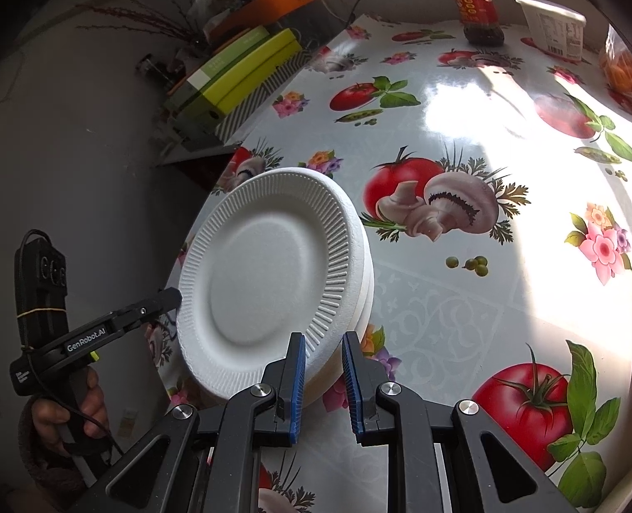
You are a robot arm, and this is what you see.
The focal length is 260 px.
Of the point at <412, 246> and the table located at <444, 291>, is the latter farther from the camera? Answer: no
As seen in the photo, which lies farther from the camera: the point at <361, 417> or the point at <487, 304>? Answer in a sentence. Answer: It would be the point at <487, 304>.
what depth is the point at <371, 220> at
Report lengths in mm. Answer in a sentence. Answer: It's 177 millimetres away.
